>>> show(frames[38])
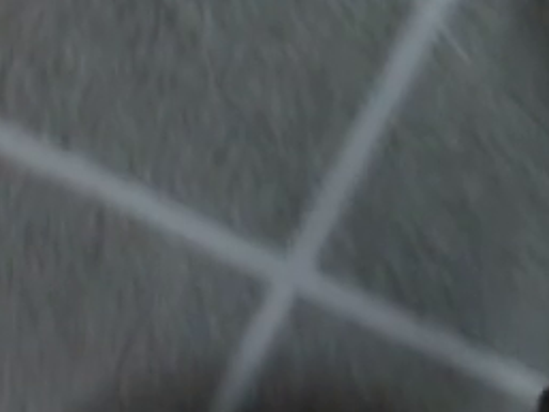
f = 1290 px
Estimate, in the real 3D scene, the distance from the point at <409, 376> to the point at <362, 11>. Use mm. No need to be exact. approx. 46 mm
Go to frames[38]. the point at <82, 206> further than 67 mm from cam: yes
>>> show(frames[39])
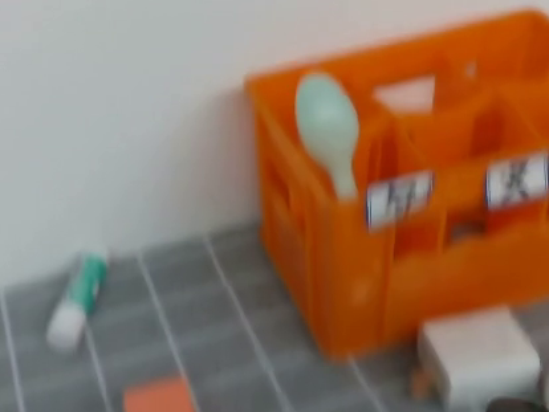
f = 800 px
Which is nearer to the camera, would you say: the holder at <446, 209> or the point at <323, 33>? the holder at <446, 209>
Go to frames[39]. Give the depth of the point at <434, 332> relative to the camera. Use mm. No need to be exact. approx. 476 mm
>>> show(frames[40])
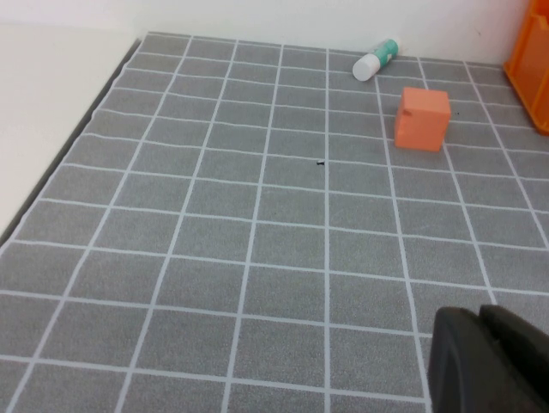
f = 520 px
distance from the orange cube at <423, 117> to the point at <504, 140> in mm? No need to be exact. approx. 88 mm
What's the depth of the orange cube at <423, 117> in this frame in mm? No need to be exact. approx. 406 mm
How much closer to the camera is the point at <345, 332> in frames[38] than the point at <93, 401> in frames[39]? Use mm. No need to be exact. 316 mm
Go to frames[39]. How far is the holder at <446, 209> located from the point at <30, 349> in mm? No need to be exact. approx. 274 mm
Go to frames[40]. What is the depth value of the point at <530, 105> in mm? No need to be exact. approx. 472 mm
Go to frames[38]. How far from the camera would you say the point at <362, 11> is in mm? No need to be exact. approx. 140 mm
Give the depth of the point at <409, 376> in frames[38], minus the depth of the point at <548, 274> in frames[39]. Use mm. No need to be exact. -354 mm
